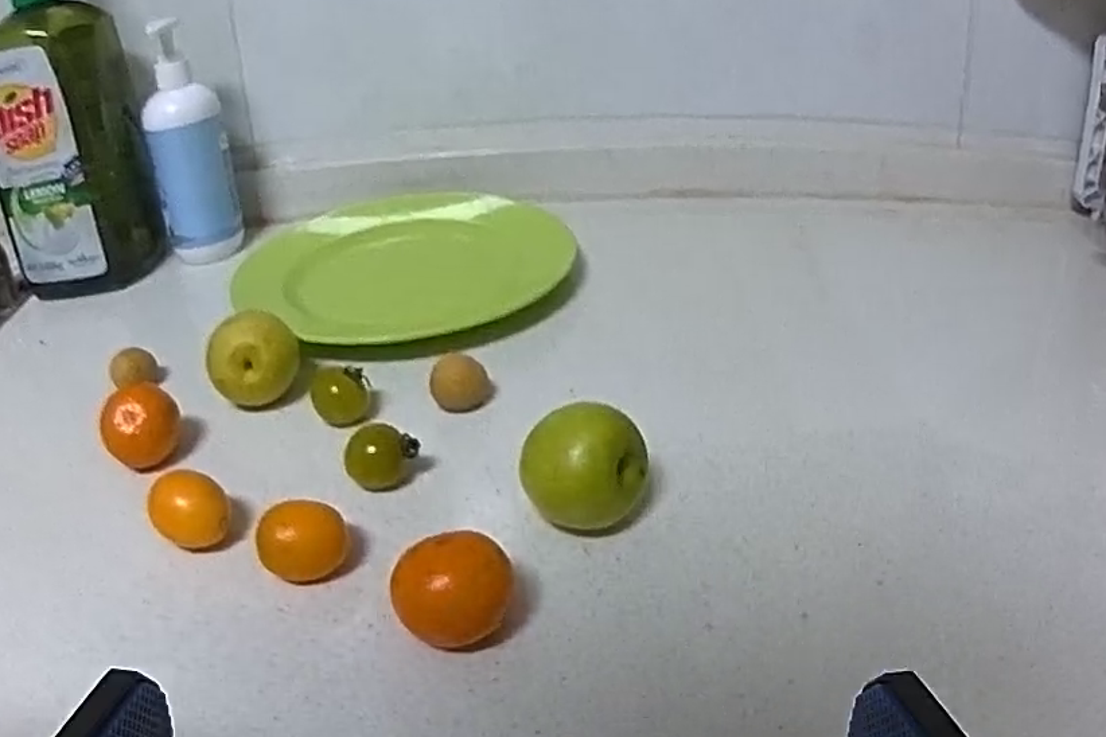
**Question:** From this vantage point, how far off is the green apple near (x=583, y=459)? (Unit: inches) Leave out the unit.
**Answer:** 12.0

**Question:** From this vantage point, how far off is the green plate near (x=389, y=272)? (Unit: inches) Leave out the unit.
**Answer:** 21.2

**Question:** From this vantage point, how far off is the tall green dish-soap bottle near (x=53, y=77)? (Unit: inches) Leave out the unit.
**Answer:** 18.5

**Question:** Give me the width of the green apple near (x=583, y=459), please. (Unit: inches) Leave out the unit.
**Answer:** 1.9

